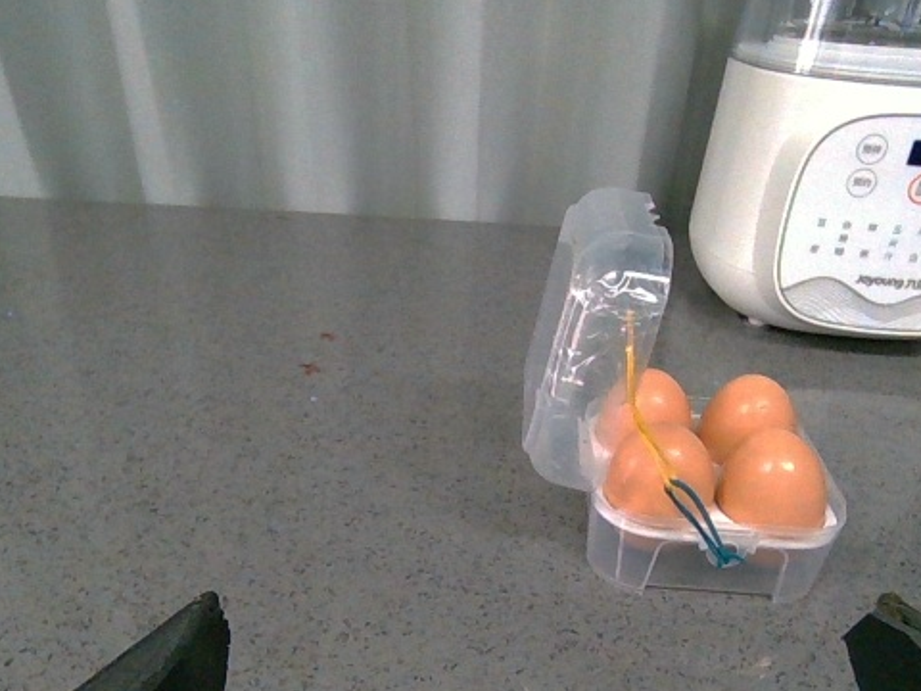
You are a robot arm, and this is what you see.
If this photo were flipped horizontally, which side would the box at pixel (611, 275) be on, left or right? Left.
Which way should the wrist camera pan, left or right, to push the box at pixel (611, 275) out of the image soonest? Left.
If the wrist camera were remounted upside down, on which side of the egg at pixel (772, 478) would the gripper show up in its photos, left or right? Right.
